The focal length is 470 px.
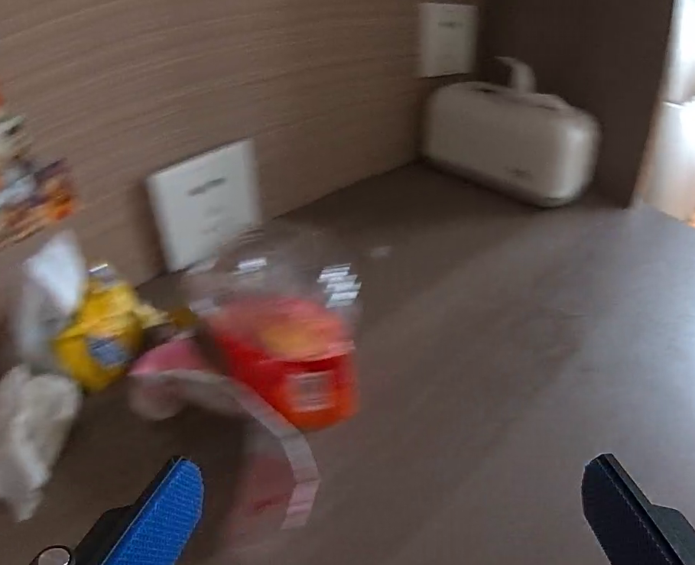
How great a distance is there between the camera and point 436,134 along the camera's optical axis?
48.7cm

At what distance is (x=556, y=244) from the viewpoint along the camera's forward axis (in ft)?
1.271

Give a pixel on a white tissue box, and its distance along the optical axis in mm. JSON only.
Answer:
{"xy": [513, 147], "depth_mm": 428}

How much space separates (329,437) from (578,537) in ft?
0.454

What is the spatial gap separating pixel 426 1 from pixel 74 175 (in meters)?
0.370

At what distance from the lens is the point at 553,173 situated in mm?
414

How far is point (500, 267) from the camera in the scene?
35.9cm

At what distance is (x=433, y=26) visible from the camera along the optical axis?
444 millimetres

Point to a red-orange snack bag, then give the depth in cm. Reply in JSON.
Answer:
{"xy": [303, 357], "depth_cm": 21.3}

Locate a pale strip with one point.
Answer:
[298, 457]

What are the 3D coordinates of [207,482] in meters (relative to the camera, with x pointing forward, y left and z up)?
(0.217, 0.073, -0.099)

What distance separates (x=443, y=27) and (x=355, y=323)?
35.2 centimetres

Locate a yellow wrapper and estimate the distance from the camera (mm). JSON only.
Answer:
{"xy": [100, 342], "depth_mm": 259}

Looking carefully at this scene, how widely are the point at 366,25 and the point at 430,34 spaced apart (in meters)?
0.089

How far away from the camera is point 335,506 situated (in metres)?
0.205

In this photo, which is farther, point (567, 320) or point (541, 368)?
point (567, 320)

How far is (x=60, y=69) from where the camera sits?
9.48 inches

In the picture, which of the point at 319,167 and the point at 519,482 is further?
the point at 319,167

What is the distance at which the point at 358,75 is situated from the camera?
1.371 feet

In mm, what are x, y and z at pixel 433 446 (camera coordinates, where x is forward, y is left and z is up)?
(231, -44, -85)

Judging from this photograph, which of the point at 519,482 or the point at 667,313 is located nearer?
the point at 519,482
